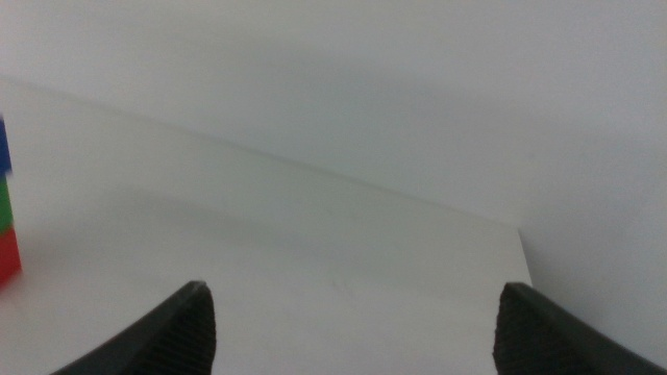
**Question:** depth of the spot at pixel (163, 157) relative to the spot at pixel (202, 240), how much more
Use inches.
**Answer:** 3.6in

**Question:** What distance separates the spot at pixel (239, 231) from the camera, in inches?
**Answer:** 20.0in

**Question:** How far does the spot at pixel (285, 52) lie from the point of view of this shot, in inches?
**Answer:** 23.6in

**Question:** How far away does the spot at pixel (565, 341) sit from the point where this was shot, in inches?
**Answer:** 3.5in

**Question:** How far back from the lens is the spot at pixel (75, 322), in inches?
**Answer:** 14.7in

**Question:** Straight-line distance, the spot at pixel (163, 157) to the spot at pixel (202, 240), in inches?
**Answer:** 5.8in

